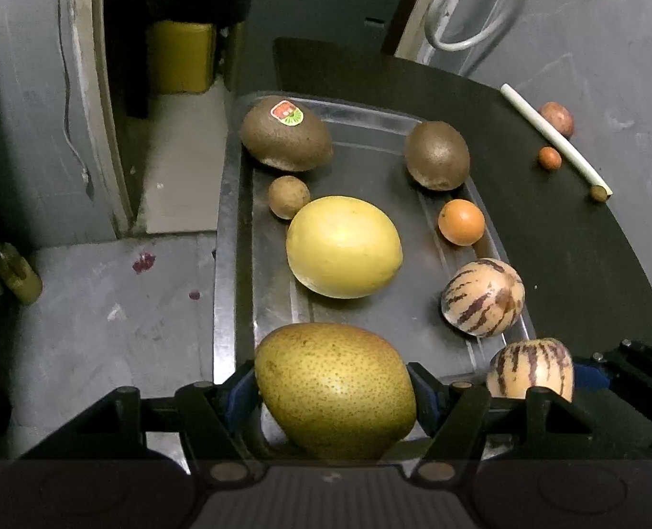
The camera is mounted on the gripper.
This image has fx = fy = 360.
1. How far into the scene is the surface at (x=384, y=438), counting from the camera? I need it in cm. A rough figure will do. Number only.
11
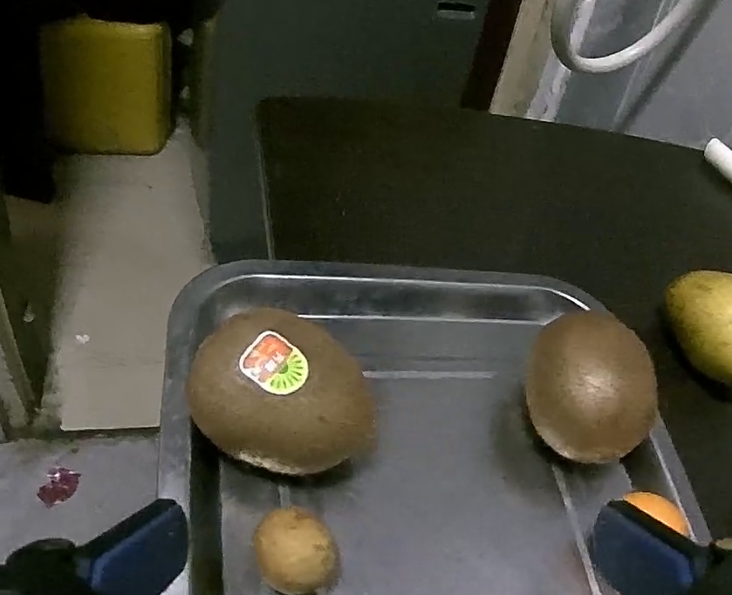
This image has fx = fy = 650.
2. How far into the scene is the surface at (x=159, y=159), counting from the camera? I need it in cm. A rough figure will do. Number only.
161
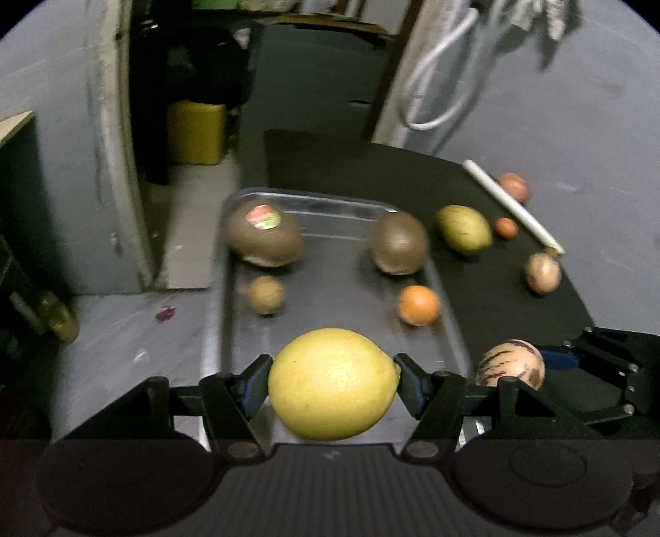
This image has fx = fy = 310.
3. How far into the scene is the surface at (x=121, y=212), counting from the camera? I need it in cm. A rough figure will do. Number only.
71
